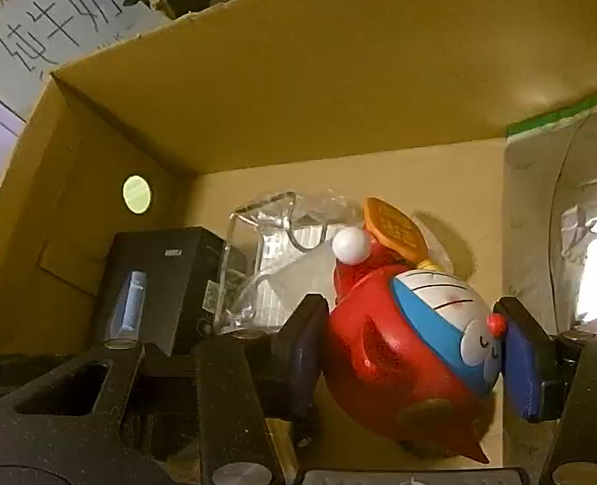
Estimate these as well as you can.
The distance between the camera and pixel (11, 100) comes out to 16 inches.
The distance between the lens and pixel (240, 391) is 3 inches.
Seen from the camera, pixel (207, 60) lies at a depth of 11 inches.
From where the picture was taken, pixel (252, 106) is about 12 inches away.
